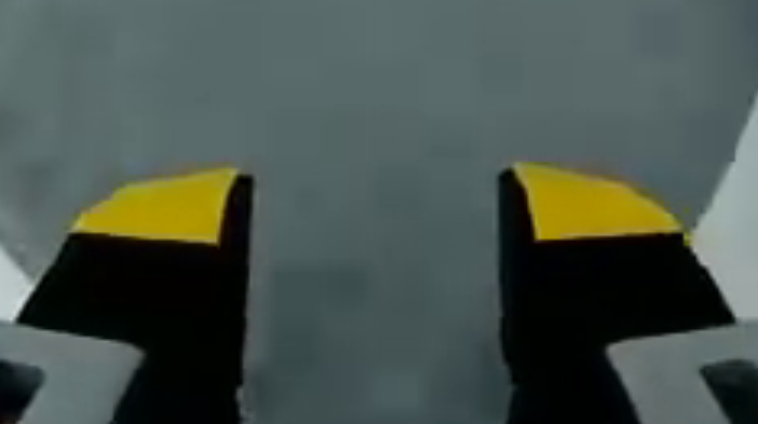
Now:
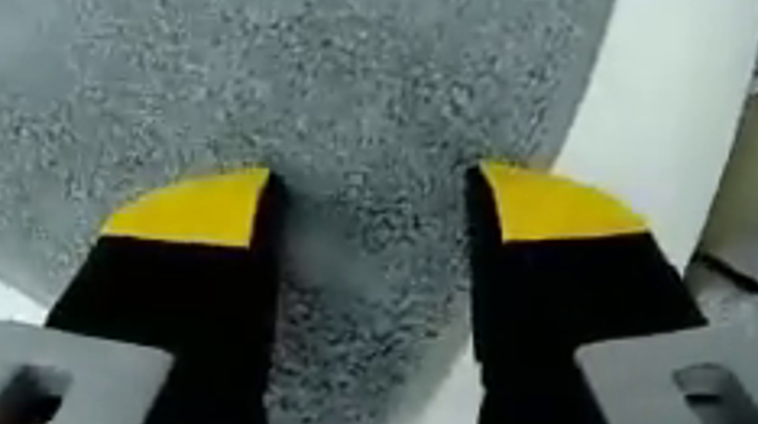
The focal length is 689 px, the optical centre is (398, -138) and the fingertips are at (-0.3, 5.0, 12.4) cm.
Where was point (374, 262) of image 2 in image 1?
[453, 381]
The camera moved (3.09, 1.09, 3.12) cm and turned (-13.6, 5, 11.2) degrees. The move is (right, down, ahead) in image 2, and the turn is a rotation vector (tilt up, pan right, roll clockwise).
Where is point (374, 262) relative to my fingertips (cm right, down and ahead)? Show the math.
Match in image 1: (453, 381)
Lens distortion: too large to triangulate
Depth ≈ 11.4 cm
Right of the camera ≈ -0.5 cm
Down from the camera ≈ 7.6 cm
From the fingertips = (right, down, depth) - fingertips = (-0.5, 7.6, 11.4) - (-0.3, 5.0, 12.4) = (-0.2, 2.6, -1.0) cm
Between the fingers? no
